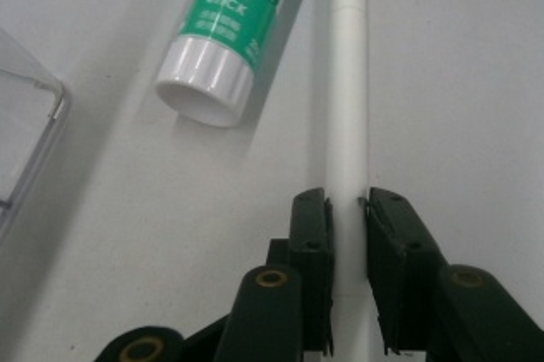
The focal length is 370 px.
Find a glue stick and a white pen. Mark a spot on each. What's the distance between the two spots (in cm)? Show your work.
Glue stick: at (220, 45), depth ≈ 9.9 cm
White pen: at (347, 122), depth ≈ 10.1 cm
Difference across the image ≈ 4.0 cm
Depth difference = 10.1 - 9.9 = 0.2 cm
Total distance = sqrt(difference across the image^2 + depth difference^2) = sqrt(4.0^2 + 0.2^2) = 4.0 cm
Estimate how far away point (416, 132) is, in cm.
12.0
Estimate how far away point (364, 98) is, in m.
0.106
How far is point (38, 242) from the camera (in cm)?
10.9
